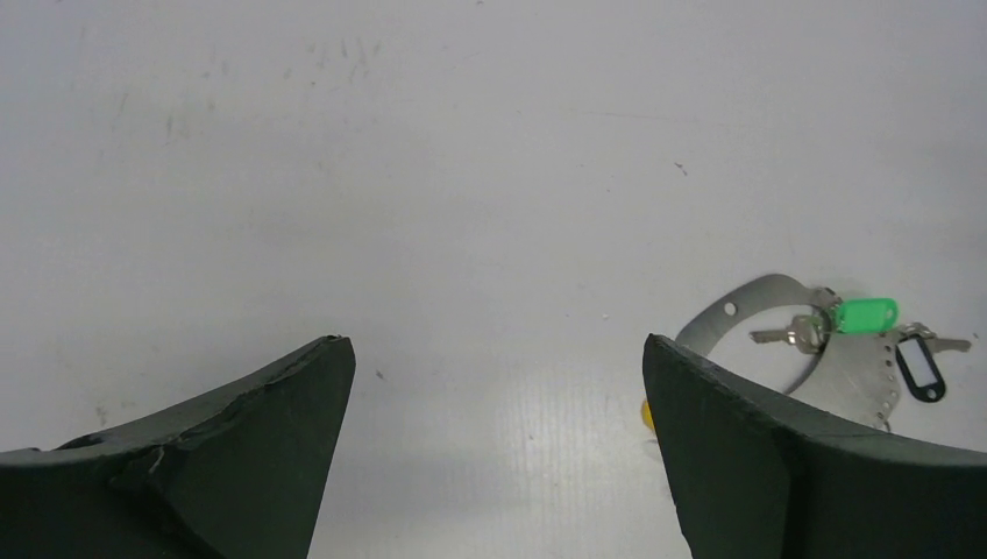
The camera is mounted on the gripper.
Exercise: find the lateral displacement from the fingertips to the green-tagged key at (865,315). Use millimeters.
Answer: Estimate: 231 millimeters to the right.
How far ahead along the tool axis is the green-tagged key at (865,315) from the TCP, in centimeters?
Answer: 10.6 centimeters.
